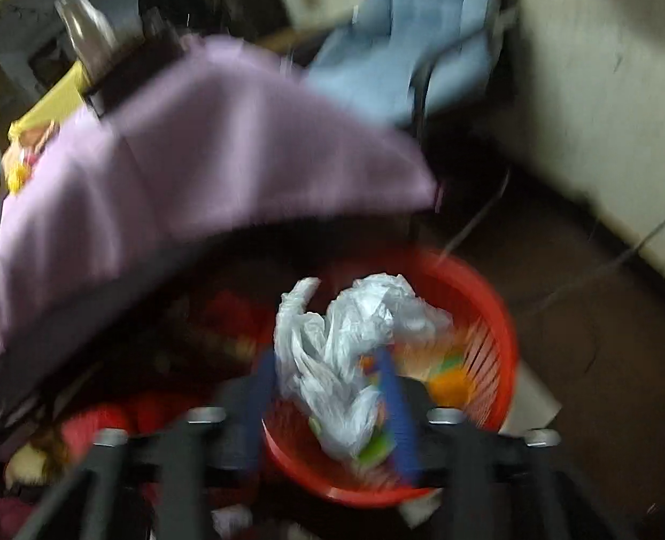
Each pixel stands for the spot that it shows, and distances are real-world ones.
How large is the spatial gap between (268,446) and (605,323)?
873mm

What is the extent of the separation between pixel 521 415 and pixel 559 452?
0.64 meters

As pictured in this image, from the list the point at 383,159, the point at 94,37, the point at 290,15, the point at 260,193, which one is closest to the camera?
the point at 260,193

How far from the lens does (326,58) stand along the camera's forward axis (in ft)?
2.73

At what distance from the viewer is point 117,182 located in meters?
0.17

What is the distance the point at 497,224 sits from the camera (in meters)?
0.92

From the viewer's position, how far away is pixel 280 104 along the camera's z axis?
181mm

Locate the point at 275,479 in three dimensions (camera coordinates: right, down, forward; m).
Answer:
(-0.064, 0.238, 0.316)

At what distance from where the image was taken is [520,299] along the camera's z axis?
0.77 m

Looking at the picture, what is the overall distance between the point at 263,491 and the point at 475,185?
3.466 feet

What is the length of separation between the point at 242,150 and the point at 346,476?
250 mm

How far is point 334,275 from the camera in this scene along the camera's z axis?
298 millimetres

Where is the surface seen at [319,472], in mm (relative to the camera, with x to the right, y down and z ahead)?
(-9, 153, 214)

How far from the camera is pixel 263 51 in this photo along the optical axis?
4.018 ft

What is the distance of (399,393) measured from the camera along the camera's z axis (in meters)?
0.10

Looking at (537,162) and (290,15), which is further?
(290,15)

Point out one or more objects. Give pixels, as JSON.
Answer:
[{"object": "crumpled clear plastic bag", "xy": [353, 335]}]

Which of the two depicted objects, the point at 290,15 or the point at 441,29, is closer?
the point at 441,29
